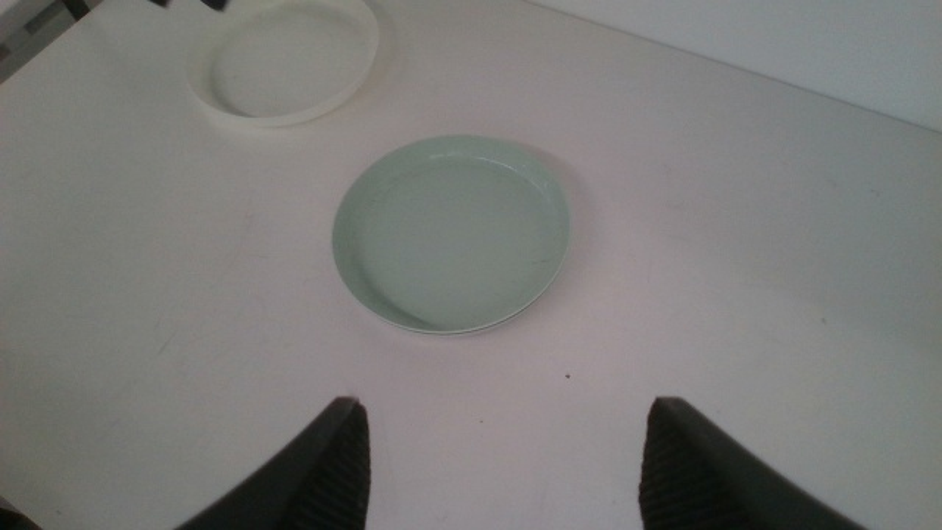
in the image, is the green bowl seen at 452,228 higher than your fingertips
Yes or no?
Yes.
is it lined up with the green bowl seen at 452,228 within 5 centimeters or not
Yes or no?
No.
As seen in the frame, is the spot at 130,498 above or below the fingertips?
Below.
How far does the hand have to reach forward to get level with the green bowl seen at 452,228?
409 millimeters.
